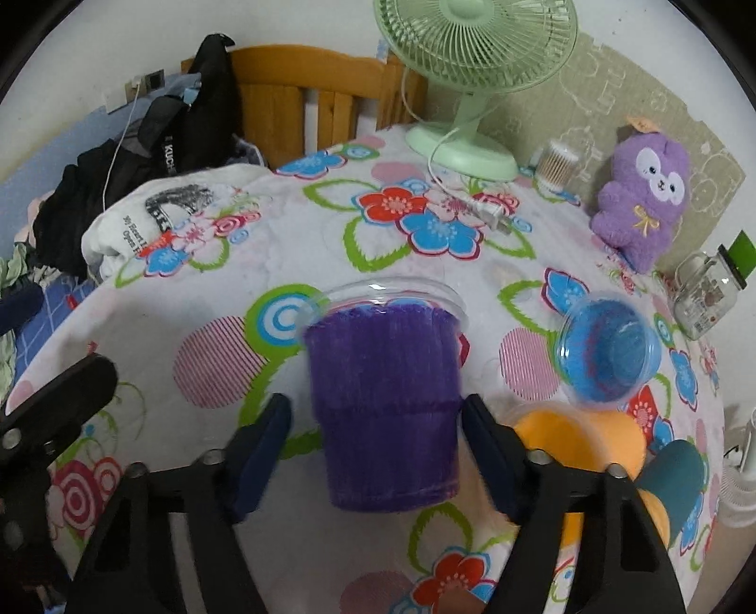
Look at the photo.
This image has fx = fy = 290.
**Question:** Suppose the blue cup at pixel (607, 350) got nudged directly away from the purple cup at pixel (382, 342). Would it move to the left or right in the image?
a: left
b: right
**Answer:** b

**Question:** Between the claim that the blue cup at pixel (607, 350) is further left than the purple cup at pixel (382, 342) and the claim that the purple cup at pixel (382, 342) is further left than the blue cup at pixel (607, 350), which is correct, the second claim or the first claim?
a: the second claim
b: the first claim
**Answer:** a

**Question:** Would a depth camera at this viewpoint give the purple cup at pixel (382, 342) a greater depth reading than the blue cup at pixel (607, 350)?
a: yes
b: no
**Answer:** b

